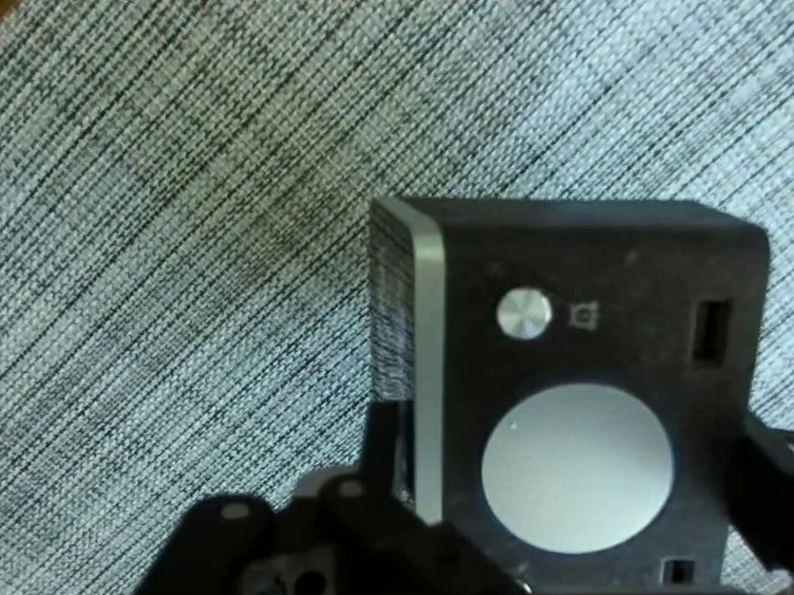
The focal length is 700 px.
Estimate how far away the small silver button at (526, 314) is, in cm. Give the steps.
Physical span ≈ 1.1 cm
Opposite edges: (496, 314), (552, 314)
Apparent span = 552 - 496 = 56 px
Distance from the camera = focal length × physical span / apparent span = 700 × 1.1 / 56 = 13.8 cm
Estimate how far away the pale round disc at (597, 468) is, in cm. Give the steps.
Physical span ≈ 4.0 cm
Opposite edges: (481, 468), (673, 468)
Apparent span = 673 - 481 = 192 px
Distance from the camera = focal length × physical span / apparent span = 700 × 4.0 / 192 = 14.6 cm
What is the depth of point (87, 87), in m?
0.199
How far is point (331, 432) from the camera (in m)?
0.252
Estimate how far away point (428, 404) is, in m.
0.139
